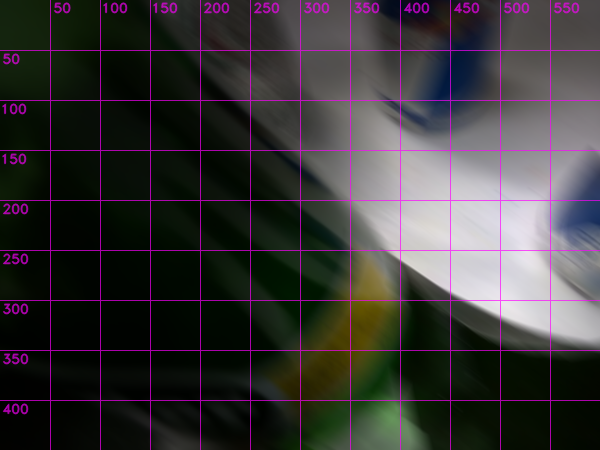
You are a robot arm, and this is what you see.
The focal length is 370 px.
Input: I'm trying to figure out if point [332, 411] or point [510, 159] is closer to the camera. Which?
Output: point [332, 411]
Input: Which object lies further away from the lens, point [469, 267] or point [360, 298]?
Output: point [469, 267]
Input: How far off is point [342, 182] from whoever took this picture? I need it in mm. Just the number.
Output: 190
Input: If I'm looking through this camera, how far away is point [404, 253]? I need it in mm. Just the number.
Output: 168
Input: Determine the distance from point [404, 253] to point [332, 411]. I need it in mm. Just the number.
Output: 99
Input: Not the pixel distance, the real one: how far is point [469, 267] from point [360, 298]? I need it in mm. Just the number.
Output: 96
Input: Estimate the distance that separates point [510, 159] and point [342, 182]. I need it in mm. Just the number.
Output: 80
